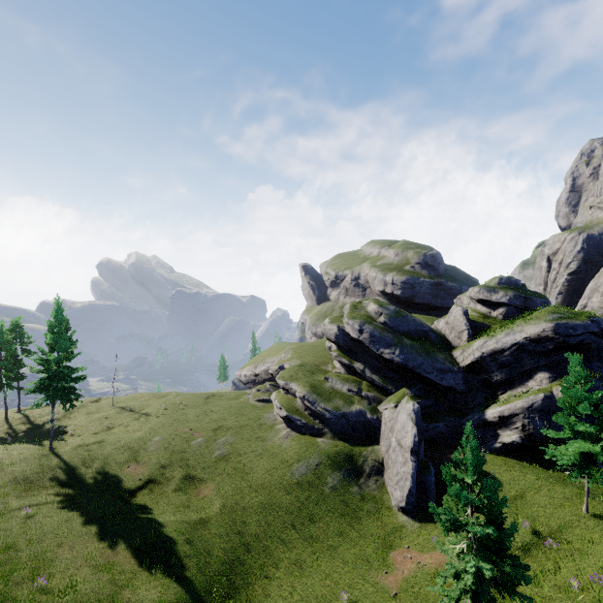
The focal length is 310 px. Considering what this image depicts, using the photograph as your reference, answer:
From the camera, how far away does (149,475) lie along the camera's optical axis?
29.1m

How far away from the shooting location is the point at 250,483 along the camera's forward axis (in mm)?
29007

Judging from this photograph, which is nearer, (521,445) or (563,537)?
(563,537)

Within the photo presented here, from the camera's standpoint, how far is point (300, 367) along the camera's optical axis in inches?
1690

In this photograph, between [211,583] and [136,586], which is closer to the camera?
[136,586]

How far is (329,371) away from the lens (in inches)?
1699

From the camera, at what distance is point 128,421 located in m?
40.8

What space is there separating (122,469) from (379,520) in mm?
23969

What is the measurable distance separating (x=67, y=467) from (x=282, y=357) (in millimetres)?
32643

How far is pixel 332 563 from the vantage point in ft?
71.6

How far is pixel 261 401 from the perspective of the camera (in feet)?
154

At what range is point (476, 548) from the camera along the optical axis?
1368cm

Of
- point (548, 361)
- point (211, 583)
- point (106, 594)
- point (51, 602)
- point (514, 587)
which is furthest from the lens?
point (548, 361)

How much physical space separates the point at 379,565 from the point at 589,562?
40.1 ft

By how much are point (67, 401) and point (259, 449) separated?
19419 millimetres

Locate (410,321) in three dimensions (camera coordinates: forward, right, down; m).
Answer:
(37.27, 13.09, 2.49)

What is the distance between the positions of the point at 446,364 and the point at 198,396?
37273mm

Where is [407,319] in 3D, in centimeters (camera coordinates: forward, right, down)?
(3739, 1278, 226)

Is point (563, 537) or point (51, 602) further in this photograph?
point (563, 537)

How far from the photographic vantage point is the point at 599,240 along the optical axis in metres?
55.5

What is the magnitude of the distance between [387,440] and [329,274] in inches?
1981

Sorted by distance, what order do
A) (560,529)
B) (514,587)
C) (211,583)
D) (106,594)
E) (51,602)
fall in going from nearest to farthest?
(514,587), (51,602), (106,594), (211,583), (560,529)

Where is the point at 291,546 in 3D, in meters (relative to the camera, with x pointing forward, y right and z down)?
(23.32, -0.77, 18.69)
